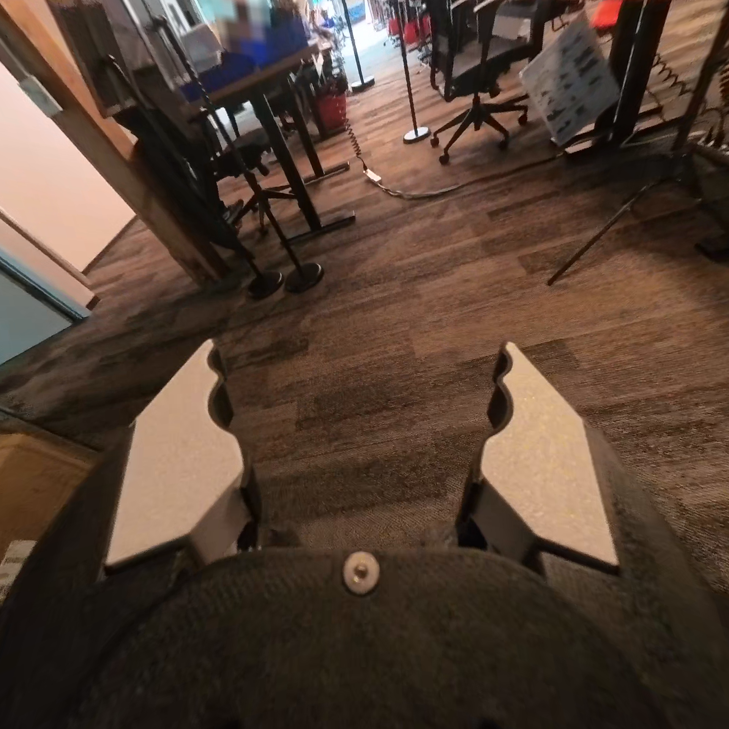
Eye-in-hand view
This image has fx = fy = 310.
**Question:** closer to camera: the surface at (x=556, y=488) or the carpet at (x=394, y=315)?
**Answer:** surface at (x=556, y=488)

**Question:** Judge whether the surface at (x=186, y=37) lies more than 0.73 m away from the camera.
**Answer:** Yep.

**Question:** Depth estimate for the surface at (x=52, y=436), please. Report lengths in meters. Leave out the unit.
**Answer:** 1.103

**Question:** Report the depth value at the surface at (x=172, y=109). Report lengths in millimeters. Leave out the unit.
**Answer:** 1862

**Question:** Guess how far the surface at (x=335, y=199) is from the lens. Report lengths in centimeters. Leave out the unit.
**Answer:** 244.1

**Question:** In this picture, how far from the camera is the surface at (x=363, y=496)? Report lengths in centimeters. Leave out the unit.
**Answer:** 93.4

